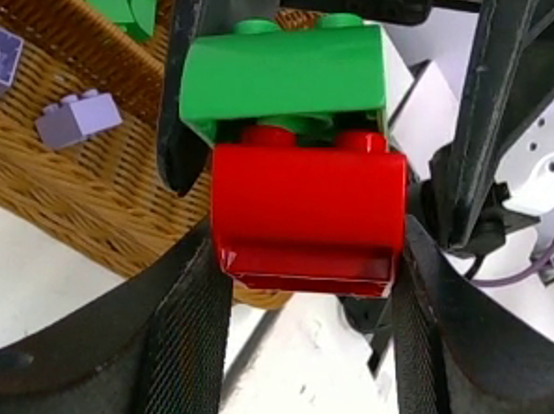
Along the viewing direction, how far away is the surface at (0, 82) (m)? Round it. Approximately 0.38 m.
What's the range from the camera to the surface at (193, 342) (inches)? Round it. Approximately 4 in.
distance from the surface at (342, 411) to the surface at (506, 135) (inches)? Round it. Approximately 17 in.
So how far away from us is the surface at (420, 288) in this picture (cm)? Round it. Approximately 10 cm.
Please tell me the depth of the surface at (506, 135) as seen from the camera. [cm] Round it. Approximately 15 cm.
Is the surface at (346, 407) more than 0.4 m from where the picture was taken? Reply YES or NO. YES.
